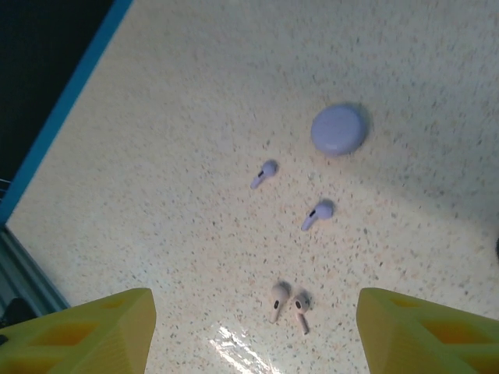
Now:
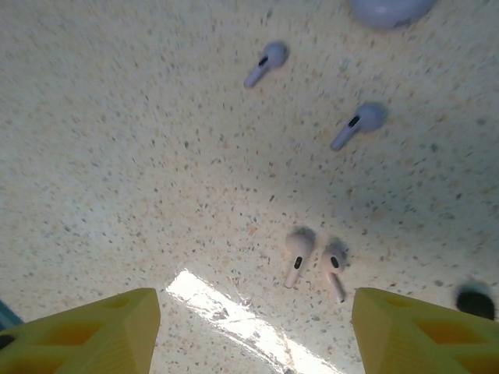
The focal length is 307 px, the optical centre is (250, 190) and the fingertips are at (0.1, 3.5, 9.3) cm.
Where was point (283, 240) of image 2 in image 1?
[270, 289]
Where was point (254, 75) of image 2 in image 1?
[257, 180]
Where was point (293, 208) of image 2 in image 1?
[278, 268]
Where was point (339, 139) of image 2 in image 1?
[306, 223]
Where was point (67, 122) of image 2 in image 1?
[141, 205]
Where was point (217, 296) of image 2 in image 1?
[227, 328]
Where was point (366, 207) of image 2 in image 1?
[323, 269]
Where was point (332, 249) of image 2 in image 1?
[299, 296]
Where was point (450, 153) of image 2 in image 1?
[375, 234]
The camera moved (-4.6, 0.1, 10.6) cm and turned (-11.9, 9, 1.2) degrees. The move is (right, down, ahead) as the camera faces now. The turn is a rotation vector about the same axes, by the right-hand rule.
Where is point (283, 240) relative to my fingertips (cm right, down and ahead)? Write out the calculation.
Match in image 1: (270, 289)
Lens distortion: small
With the camera's turn undone = (270, 289) rotated by (11.9, -9, -1.2) degrees = (223, 222)
Disparity in x = 223 − 283 = -60 px
Pixels from centre = 223 − 250 = -27 px
Depth = (focal length × move right − pixels from centre × move ahead) / disparity = (307 × (-4.6) − (-27) × 10.6) / (-60) = (-1412.2 − (-286.2)) / (-60) = -1126 / (-60) = 18.8 cm
Right of the camera = (x − centre x) × depth / focal length = (283 − 250) × 18.8 / 307 = 2.0 cm
Down from the camera = (y − centre y) × depth / focal length = (240 − 190) × 18.8 / 307 = 3.1 cm
From the fingertips = (right, down, depth) − fingertips = (2.0, 3.1, 18.8) − (0.1, 3.5, 9.3) = (1.9, -0.4, 9.5) cm
Would the fingertips close on that exact spot? no
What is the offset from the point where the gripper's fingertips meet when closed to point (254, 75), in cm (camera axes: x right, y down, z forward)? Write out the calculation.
Match in image 1: (257, 180)
Lens distortion: small
With the camera's turn undone = (257, 180) rotated by (11.9, -9, -1.2) degrees = (207, 115)
Disparity in x = 207 − 254 = -47 px
Pixels from centre = 207 − 250 = -43 px
Depth = (focal length × move right − pixels from centre × move ahead) / disparity = (307 × (-4.6) − (-43) × 10.6) / (-47) = (-1412.2 − (-455.8)) / (-47) = -956.4 / (-47) = 20.3 cm
Right of the camera = (x − centre x) × depth / focal length = (254 − 250) × 20.3 / 307 = 0.3 cm
Down from the camera = (y − centre y) × depth / focal length = (75 − 190) × 20.3 / 307 = -7.6 cm
From the fingertips = (right, down, depth) − fingertips = (0.3, -7.6, 20.3) − (0.1, 3.5, 9.3) = (0.2, -11.1, 11.0) cm
Would the fingertips close on that exact spot? no
